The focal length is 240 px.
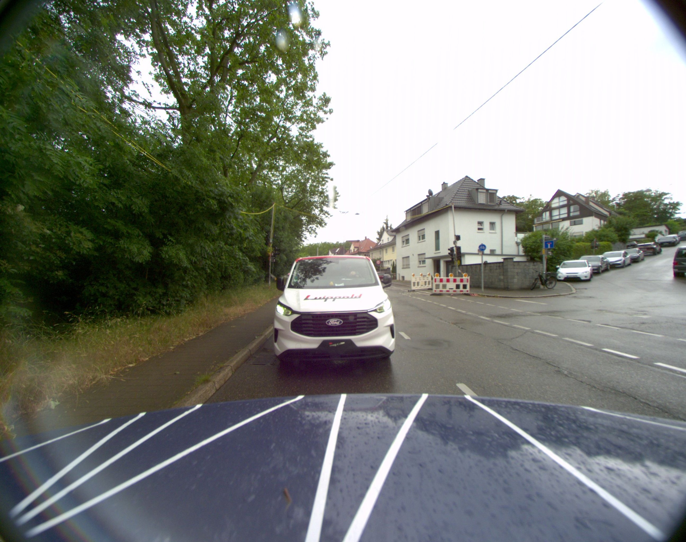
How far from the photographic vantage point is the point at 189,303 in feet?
25.6

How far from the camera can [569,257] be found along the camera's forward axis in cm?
2196

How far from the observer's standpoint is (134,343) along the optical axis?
4246 mm

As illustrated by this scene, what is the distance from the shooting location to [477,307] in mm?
10373

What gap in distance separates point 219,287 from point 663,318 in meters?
14.9

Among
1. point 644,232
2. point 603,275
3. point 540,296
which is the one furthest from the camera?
point 644,232

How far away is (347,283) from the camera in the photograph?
16.1 feet

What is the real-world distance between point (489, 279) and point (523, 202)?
2796 inches

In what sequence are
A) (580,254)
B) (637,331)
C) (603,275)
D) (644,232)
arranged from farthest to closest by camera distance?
(644,232) → (580,254) → (603,275) → (637,331)

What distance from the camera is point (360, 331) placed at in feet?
11.1

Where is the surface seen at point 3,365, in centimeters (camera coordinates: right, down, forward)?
(-475, 127, 335)

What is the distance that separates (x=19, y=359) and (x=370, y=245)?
71850mm

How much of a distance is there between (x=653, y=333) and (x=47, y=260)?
1260 cm

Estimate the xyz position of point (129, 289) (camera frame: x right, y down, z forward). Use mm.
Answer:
(-5332, 401, 5967)

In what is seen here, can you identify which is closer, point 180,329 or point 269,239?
point 180,329

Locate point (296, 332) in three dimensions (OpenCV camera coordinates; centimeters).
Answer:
(-66, 81, 334)

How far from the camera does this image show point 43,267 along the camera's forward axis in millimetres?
3558

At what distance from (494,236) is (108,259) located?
2864cm

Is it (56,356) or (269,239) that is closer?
(56,356)

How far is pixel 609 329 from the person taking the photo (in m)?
6.11

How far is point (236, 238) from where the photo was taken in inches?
282

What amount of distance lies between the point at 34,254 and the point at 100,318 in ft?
8.30

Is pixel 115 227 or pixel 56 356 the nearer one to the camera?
pixel 56 356
